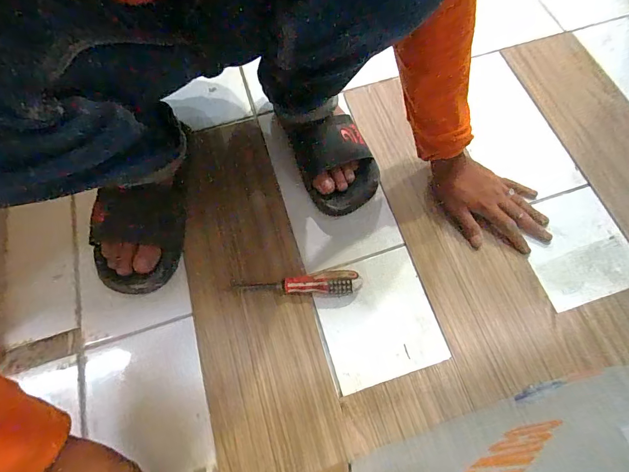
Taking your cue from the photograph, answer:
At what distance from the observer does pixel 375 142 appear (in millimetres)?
605

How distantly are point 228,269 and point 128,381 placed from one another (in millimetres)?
183

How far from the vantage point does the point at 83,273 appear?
553mm

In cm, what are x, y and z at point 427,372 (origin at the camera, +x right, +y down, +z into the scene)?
(14.4, 17.3, 45.8)

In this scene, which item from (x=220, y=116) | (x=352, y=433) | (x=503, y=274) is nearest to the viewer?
(x=352, y=433)

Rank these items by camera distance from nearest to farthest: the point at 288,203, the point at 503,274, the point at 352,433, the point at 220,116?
1. the point at 352,433
2. the point at 503,274
3. the point at 288,203
4. the point at 220,116

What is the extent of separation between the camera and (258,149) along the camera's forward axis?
62.0 centimetres

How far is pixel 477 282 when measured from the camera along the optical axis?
495 mm

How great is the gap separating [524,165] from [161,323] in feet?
2.184

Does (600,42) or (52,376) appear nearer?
(52,376)

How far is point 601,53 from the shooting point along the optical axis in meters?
0.704

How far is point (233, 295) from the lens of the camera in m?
0.517

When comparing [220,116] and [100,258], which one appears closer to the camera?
[100,258]

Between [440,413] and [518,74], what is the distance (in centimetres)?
58.7

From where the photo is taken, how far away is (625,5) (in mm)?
660

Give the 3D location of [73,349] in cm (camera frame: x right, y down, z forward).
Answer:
(-31.3, 14.8, 51.3)

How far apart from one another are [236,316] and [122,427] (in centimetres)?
18.1

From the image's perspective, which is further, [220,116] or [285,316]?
[220,116]

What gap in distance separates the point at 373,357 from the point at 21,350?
0.458 m

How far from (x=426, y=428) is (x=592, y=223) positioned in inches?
15.10

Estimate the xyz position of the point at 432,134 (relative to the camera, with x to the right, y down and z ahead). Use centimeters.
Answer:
(14.8, -12.7, 45.1)

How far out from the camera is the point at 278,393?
463mm

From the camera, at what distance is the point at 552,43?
2.137 ft
